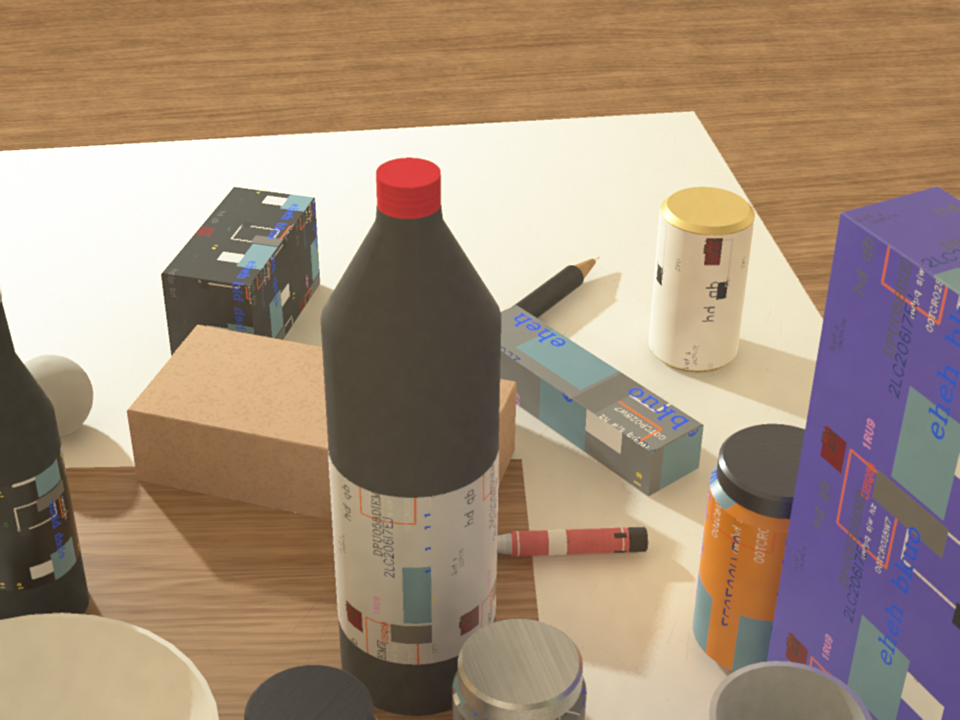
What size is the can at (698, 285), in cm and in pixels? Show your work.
Actual span ≈ 13.3 cm
Endpoints: (689, 371), (710, 187)
Span in the image = √((710 − 689)² + (371 − 187)²) = 185 px
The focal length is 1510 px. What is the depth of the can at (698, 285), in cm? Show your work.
Distance = focal length × actual span ÷ span in the image = 1510 × 13.3 ÷ 185 = 108.6 cm
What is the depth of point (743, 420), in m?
1.057
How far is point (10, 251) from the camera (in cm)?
123.8
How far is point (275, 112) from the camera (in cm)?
300.8
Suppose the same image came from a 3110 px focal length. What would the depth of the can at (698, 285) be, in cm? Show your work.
Distance = focal length × actual span ÷ span in the image = 3110 × 13.3 ÷ 185 = 223.6 cm
